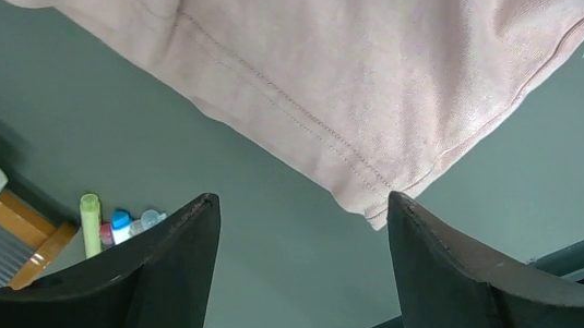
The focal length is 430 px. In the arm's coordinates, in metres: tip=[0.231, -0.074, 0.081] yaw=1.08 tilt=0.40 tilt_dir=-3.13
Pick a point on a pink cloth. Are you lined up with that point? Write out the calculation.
Pink cloth: at (365, 27)
Where the gripper would land: (331, 118)
Offset right in the image ≈ 0.014 m
Offset up in the image ≈ 0.045 m
Image right, in the arm's axes = (cos(yaw), sin(yaw)) = (cos(1.08), sin(1.08)) = (0.471, 0.882)
Image up, in the arm's axes = (-sin(yaw), cos(yaw)) = (-0.882, 0.471)
Move = offset right × image right + offset up × image up = 0.014 × (0.471, 0.882) + 0.045 × (-0.882, 0.471) = (-0.033, 0.034) m
Target = tip + move = (0.231, -0.074) + (-0.033, 0.034) = (0.198, -0.040) m
Length of the move = √((-0.033)² + 0.034²) = 0.047 m
Lined up (within 0.02 m)? 0.047 ≥ 0.02, so no
